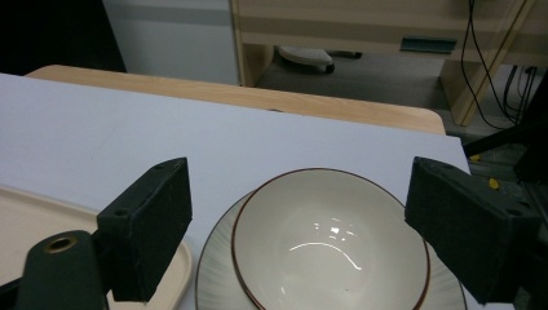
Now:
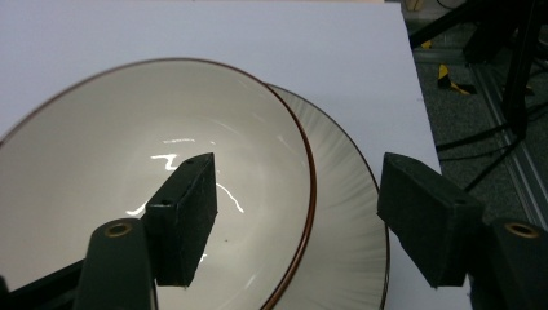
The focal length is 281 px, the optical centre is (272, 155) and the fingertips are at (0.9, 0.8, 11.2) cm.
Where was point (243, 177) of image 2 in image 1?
[357, 242]
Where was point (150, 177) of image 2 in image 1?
[296, 234]
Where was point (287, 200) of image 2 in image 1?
[396, 265]
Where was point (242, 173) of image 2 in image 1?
[357, 240]
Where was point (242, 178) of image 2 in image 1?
[356, 243]
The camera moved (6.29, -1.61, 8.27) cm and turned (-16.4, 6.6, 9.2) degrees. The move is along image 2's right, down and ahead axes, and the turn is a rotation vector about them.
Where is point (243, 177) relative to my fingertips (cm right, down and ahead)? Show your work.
Match in image 1: (357, 242)
Lens distortion: small
With the camera's turn undone = (357, 242) rotated by (16.4, -6.6, -9.2) degrees = (326, 147)
Disparity in x = 326 − 243 = 83 px
Pixels from centre = 326 − 272 = 54 px
Depth = (focal length × move right − pixels from centre × move ahead) / disparity = (281 × 6.29 − 54 × 8.27) / 83 = (1767.49 − 446.58) / 83 = 1320.91 / 83 = 15.9 cm
Right of the camera = (x − centre x) × depth / focal length = (243 − 272) × 15.9 / 281 = -1.6 cm
Down from the camera = (y − centre y) × depth / focal length = (177 − 155) × 15.9 / 281 = 1.2 cm
From the fingertips = (right, down, depth) − fingertips = (-1.6, 1.2, 15.9) − (0.9, 0.8, 11.2) = (-2.5, 0.4, 4.7) cm
Between the fingers? no
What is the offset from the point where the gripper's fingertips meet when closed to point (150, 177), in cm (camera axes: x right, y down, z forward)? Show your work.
Match in image 1: (296, 234)
Lens distortion: small
With the camera's turn undone = (296, 234) rotated by (16.4, -6.6, -9.2) degrees = (269, 150)
Disparity in x = 269 − 150 = 119 px
Pixels from centre = 269 − 272 = -3 px
Depth = (focal length × move right − pixels from centre × move ahead) / disparity = (281 × 6.29 − (-3) × 8.27) / 119 = (1767.49 − (-24.81)) / 119 = 1792.3 / 119 = 15.1 cm
Right of the camera = (x − centre x) × depth / focal length = (150 − 272) × 15.1 / 281 = -6.6 cm
Down from the camera = (y − centre y) × depth / focal length = (177 − 155) × 15.1 / 281 = 1.2 cm
From the fingertips = (right, down, depth) − fingertips = (-6.6, 1.2, 15.1) − (0.9, 0.8, 11.2) = (-7.5, 0.4, 3.9) cm
Between the fingers? no
